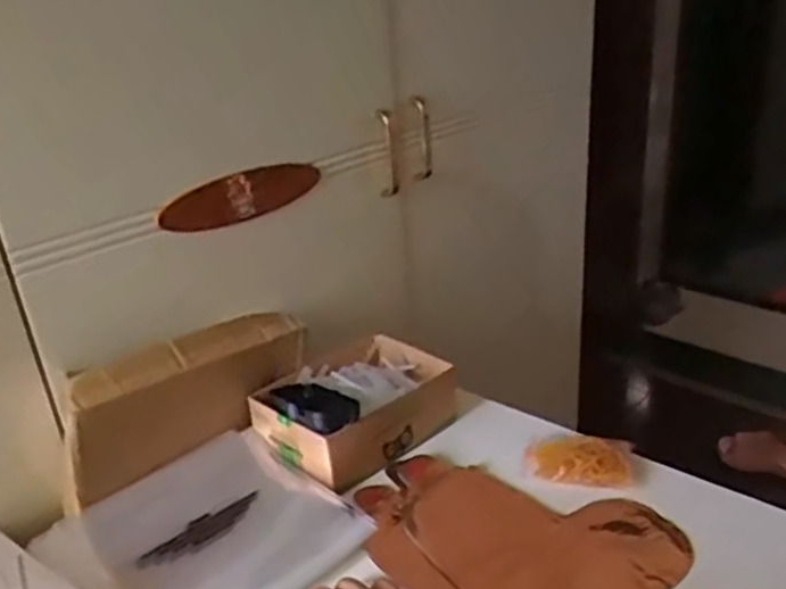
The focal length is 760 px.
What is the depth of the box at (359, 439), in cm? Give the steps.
Edges: (283, 459), (446, 361)
Actual size ≈ 20.2 cm
Apparent size = √((446 − 283)² + (459 − 361)²) = 190 px
Distance from the camera = focal length × actual size ÷ apparent size = 760 × 20.2 ÷ 190 = 80.8 cm
